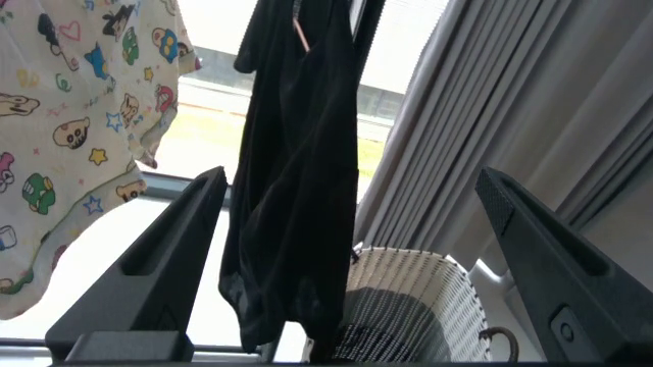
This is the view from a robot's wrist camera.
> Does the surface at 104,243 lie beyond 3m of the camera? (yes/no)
No.
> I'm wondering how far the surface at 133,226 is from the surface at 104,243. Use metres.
Best guess: 0.11m.
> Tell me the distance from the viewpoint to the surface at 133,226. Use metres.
Looks like 1.32m.
